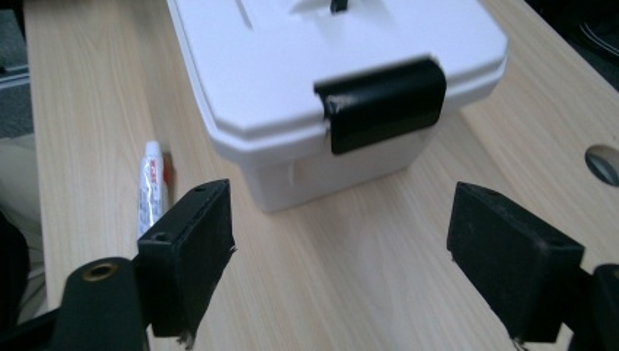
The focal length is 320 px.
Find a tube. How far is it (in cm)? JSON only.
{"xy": [151, 190], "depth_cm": 26.2}
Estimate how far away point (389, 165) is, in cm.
27.4
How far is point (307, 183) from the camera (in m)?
0.238
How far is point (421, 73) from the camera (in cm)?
16.0
